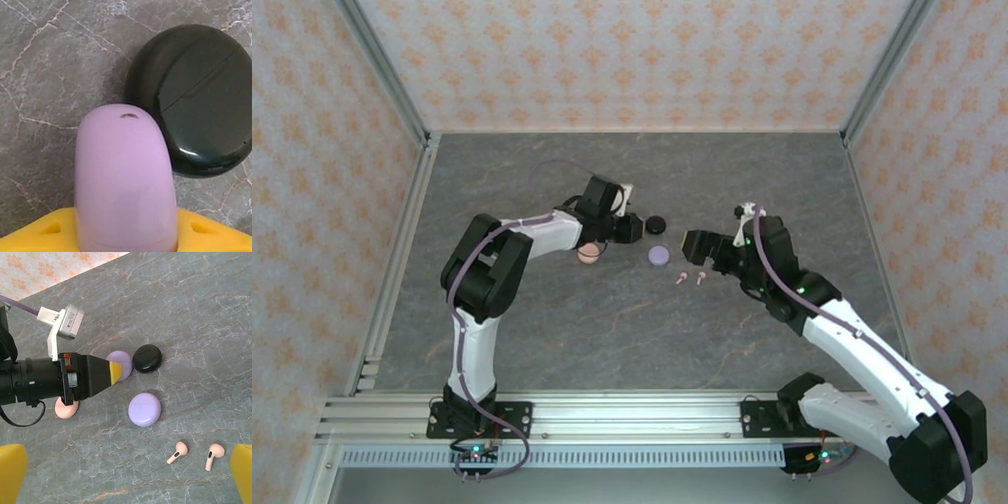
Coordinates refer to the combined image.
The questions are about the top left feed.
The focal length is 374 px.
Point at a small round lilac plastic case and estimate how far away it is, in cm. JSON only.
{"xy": [124, 169], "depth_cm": 6.9}
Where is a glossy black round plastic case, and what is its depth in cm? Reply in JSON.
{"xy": [197, 99], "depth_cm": 11.1}
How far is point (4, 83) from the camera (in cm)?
10.7
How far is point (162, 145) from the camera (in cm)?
7.6
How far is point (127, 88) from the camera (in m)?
0.113
